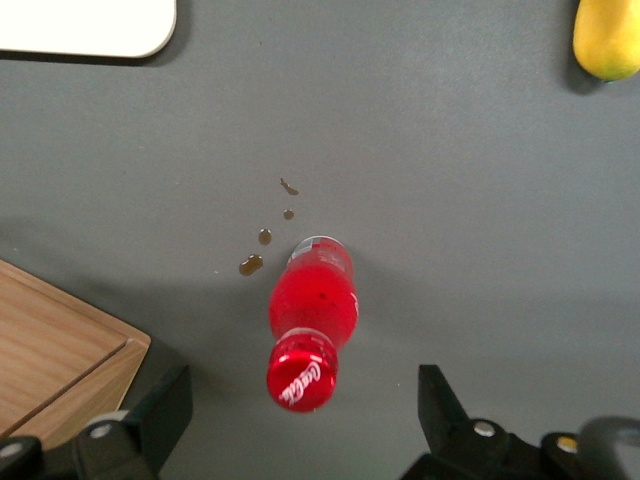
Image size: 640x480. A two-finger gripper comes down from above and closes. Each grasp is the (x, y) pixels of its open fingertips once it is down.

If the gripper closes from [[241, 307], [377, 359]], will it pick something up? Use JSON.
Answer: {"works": true}

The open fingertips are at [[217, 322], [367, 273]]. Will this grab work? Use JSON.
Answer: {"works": false, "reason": "slips"}

